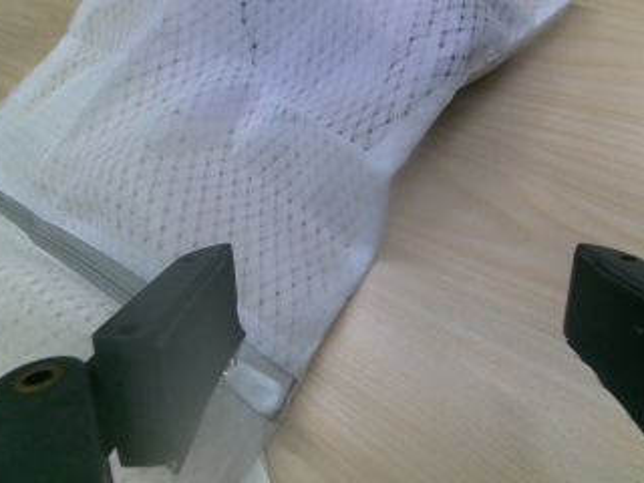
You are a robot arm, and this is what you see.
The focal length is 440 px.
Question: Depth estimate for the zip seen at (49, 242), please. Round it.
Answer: 9 inches

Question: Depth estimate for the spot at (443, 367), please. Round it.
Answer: 6 inches

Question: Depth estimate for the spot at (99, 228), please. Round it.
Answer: 9 inches

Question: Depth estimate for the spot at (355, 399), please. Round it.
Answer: 6 inches

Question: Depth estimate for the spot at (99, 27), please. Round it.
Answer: 11 inches

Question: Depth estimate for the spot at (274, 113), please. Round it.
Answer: 8 inches

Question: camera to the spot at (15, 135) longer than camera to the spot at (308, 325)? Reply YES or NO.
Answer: YES

